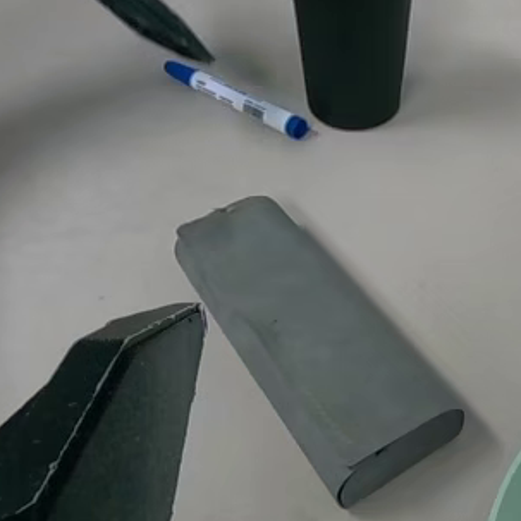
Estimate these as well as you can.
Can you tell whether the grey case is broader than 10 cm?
no
